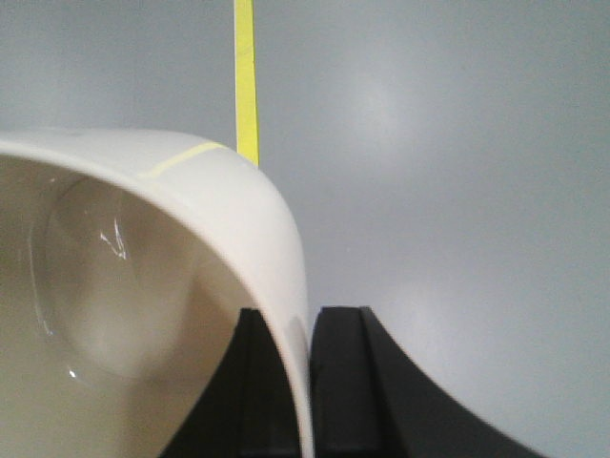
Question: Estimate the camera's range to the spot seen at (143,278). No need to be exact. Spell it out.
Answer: Seventeen centimetres

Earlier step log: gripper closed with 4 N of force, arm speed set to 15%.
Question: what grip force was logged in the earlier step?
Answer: 4 N

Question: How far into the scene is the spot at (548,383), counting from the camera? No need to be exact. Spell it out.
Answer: One hundred centimetres

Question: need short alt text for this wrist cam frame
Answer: A pale, glossy round container close to the camera above a grey surface, with black gripper fingers at the bottom.

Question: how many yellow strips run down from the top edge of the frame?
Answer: just one

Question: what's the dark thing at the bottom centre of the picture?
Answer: black gripper fingers

